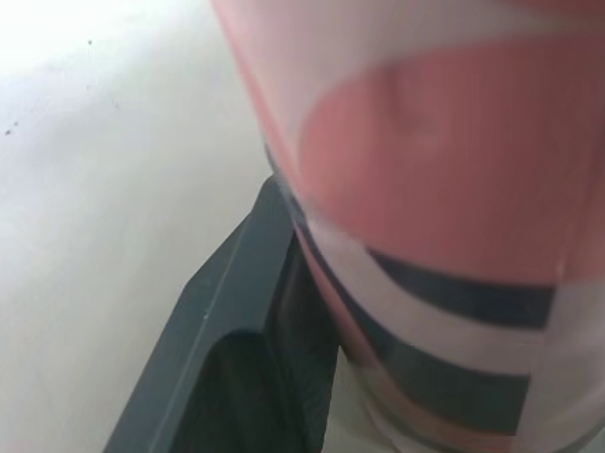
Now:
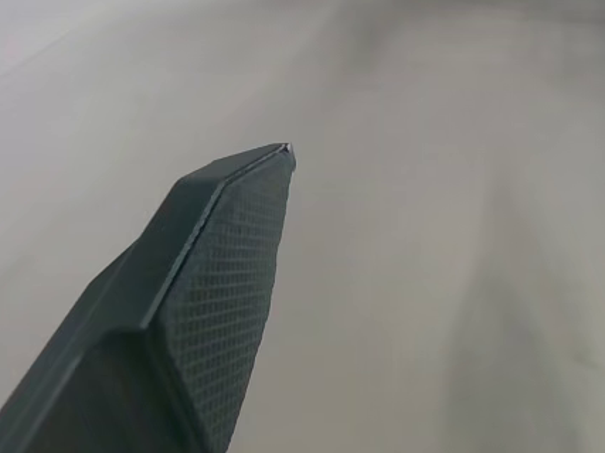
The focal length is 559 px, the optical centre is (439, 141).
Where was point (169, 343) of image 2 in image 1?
on the gripper
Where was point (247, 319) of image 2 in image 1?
on the gripper
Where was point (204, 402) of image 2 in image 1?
on the gripper
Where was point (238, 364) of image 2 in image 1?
on the gripper
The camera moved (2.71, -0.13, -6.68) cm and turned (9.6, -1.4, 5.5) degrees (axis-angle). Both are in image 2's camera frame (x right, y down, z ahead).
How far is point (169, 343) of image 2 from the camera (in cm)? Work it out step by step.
Same point in image 1: it moves with the camera, so can't triangulate
Depth ≈ 5.8 cm
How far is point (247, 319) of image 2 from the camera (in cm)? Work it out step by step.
Same point in image 1: it moves with the camera, so can't triangulate
Depth ≈ 7.6 cm
